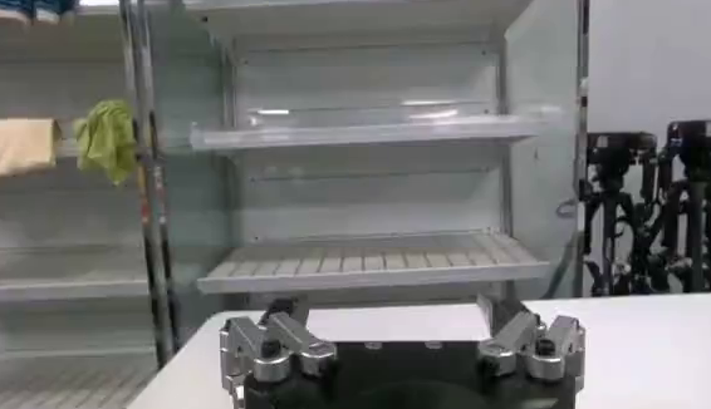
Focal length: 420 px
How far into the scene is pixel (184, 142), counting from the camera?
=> approximately 41.4 inches
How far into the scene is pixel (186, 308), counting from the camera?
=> approximately 40.7 inches
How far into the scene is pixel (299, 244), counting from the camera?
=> approximately 53.8 inches
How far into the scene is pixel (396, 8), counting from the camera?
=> approximately 42.2 inches
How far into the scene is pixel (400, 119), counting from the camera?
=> approximately 54.7 inches
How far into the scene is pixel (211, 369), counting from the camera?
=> approximately 20.4 inches
